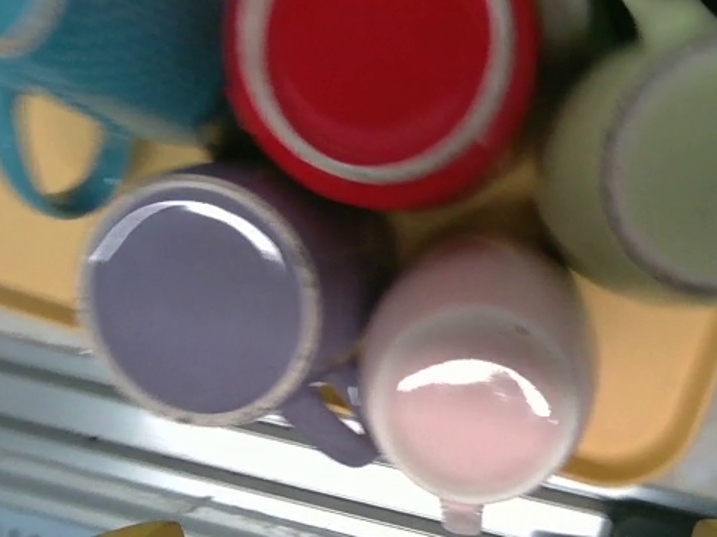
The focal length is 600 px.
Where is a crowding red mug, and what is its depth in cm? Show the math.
Position in the image: (382, 71)
Edges: (228, 83), (533, 83)
Size in pixels = 533 - 228 = 305 px
Actual size ≈ 8.0 cm
Depth = focal length * actual size / size in pixels = 600 * 8.0 / 305 = 15.7 cm
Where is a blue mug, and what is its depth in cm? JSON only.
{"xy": [113, 36], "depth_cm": 15.3}
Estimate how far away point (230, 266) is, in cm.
16.6
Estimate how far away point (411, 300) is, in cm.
15.9
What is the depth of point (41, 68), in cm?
15.0
